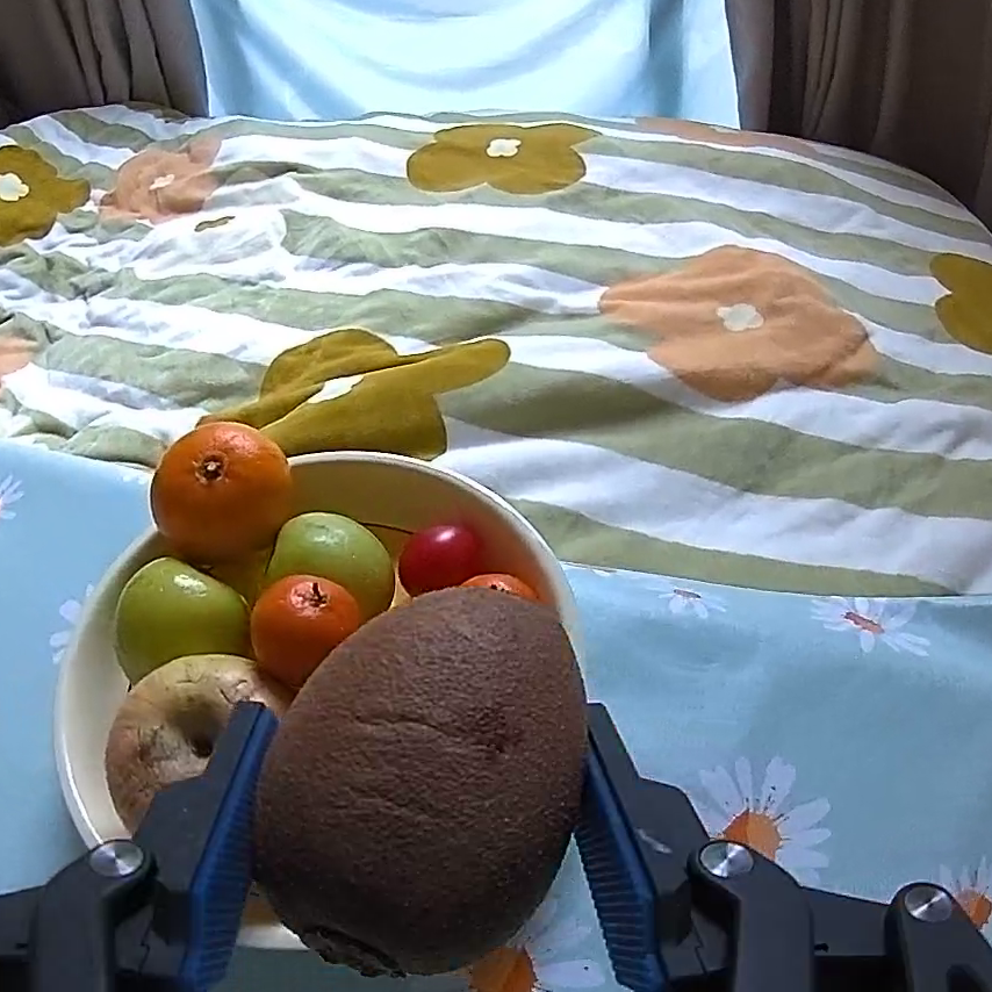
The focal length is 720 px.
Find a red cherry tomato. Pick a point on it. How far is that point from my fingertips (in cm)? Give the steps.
Where the fingertips would meet: at (420, 739), depth ≈ 12.9 cm
Red cherry tomato: at (447, 553), depth ≈ 27.2 cm
Forward = object depth − fingertip depth = 27.2 − 12.9 = 14.3 cm
Right of the fingertips ≈ 1.1 cm
Down from the fingertips ≈ -3.3 cm
Total distance = √(forward² + right² + down²) = √(14.3² + 1.1² + (-3.3)²) = 14.7 cm
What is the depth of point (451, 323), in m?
0.71
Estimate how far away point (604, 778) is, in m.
0.10
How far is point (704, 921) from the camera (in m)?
0.07
